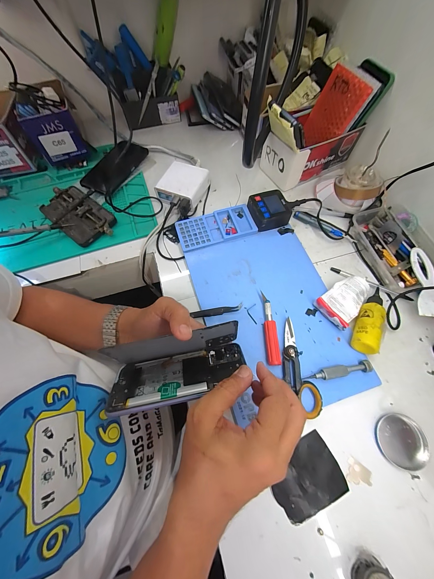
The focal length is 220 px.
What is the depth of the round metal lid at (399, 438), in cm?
30.6
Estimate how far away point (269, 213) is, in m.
0.43
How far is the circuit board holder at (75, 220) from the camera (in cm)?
45.6
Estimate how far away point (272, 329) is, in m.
0.35
